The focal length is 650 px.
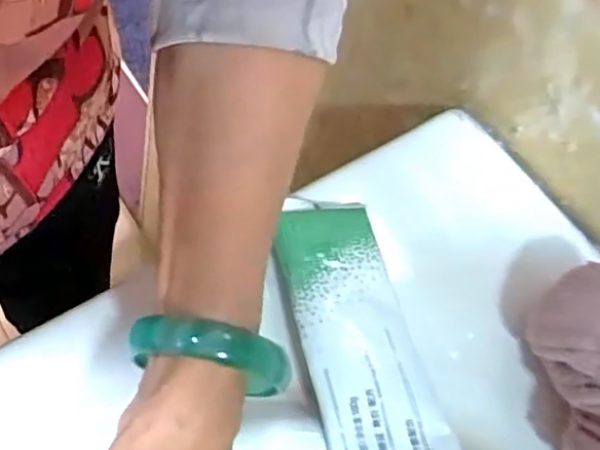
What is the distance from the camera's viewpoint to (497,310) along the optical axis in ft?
1.171

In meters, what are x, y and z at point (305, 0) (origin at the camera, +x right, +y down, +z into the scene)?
(0.000, -0.084, 0.251)

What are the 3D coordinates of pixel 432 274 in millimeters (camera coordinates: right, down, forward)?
(67, 28, 378)

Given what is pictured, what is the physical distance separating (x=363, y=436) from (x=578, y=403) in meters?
0.099

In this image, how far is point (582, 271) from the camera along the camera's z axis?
1.121 feet

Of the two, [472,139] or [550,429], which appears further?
[472,139]

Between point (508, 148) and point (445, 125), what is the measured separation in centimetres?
3.6

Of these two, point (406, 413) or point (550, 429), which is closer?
point (406, 413)

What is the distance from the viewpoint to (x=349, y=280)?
1.050ft

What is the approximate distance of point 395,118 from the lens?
0.464 meters

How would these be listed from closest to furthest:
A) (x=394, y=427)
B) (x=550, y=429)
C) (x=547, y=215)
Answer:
(x=394, y=427) → (x=550, y=429) → (x=547, y=215)

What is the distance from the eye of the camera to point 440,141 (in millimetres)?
406

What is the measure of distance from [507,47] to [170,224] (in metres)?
0.219

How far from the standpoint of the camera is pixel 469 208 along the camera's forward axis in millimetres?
390

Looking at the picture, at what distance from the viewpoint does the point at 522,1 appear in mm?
357

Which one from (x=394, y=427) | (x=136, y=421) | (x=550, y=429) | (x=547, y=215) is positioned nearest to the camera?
(x=136, y=421)

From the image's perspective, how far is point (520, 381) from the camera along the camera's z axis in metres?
0.340

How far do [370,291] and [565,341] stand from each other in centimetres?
8.5

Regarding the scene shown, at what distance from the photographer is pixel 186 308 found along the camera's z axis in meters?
0.237

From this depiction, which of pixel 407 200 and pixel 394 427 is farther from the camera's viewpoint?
pixel 407 200

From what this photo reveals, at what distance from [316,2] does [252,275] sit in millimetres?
106

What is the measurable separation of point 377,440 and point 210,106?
156 mm

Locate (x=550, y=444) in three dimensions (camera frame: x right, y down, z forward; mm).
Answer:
(108, 100, 324)
